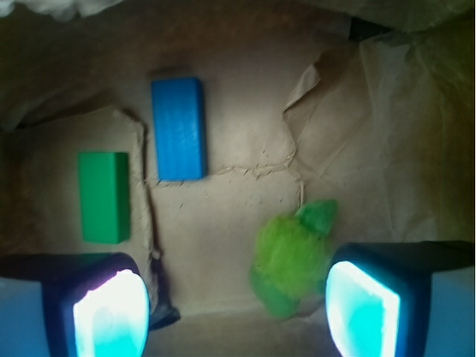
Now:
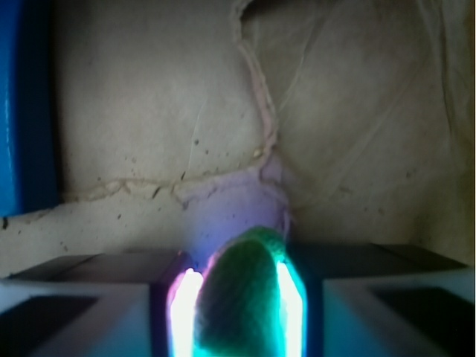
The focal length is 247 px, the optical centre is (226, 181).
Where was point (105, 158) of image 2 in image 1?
[225, 157]
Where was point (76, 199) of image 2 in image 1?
[212, 174]
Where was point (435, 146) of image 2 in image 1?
[372, 155]
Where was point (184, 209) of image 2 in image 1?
[256, 179]
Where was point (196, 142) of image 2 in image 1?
[263, 152]
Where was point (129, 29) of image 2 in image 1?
[236, 103]
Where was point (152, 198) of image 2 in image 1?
[244, 174]
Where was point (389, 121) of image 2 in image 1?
[348, 144]
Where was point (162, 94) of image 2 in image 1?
[249, 132]
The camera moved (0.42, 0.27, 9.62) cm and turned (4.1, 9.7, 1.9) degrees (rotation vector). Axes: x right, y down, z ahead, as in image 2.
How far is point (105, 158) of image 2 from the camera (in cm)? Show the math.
Match in image 1: (225, 157)
Lens distortion: small
Without the rotation = (225, 157) rotated by (-4.1, -9.7, -1.9) degrees = (182, 175)
Parallax in x = 182 − 105 = 77 px
Pixels from centre = 182 − 226 = -44 px
Depth = (focal length × move right − pixels from centre × move ahead) / parallax = (247 × 0.42 − (-44) × 9.62) / 77 = (103.74 − (-423.28)) / 77 = 527.02 / 77 = 6.8 cm
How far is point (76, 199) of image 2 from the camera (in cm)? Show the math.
Match in image 1: (212, 174)
Lens distortion: small
Without the rotation = (212, 174) rotated by (-4.1, -9.7, -1.9) degrees = (169, 193)
Parallax in x = 169 − 76 = 93 px
Pixels from centre = 169 − 226 = -57 px
Depth = (focal length × move right − pixels from centre × move ahead) / parallax = (247 × 0.42 − (-57) × 9.62) / 93 = (103.74 − (-548.34)) / 93 = 652.08 / 93 = 7.0 cm
